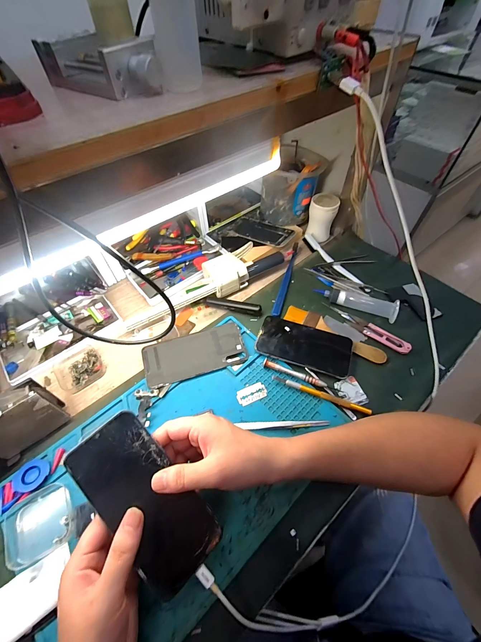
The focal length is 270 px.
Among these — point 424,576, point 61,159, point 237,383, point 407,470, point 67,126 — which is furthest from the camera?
point 424,576

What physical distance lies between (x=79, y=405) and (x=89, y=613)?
0.243 meters

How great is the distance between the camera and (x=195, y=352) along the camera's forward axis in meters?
0.415

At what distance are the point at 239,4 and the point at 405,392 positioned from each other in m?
0.459

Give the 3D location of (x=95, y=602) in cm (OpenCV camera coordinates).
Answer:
(-10.7, 20.6, 19.9)

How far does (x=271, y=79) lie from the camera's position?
26.6 centimetres

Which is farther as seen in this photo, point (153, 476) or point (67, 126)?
point (153, 476)

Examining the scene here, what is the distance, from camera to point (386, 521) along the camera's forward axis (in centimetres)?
49.6

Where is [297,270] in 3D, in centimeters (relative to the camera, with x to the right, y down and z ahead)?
(11.1, -9.8, 52.8)

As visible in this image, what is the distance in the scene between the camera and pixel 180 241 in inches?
21.21

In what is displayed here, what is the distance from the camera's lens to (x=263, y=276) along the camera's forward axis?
1.732ft

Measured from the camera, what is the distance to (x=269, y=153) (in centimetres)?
30.7

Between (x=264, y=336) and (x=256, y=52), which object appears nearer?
(x=256, y=52)

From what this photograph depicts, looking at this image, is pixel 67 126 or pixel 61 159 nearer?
pixel 61 159

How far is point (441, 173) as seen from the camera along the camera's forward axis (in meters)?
0.895

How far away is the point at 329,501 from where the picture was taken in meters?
0.308

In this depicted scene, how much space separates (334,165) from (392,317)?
0.324 metres

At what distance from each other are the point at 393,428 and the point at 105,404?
366 millimetres

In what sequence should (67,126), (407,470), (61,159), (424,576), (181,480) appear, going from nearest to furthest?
(61,159) < (67,126) < (181,480) < (407,470) < (424,576)

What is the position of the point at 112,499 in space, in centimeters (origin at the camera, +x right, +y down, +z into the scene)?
(-11.9, 16.6, 25.3)

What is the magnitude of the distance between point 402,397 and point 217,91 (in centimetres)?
42.1

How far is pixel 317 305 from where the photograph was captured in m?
0.479

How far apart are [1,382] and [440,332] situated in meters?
0.689
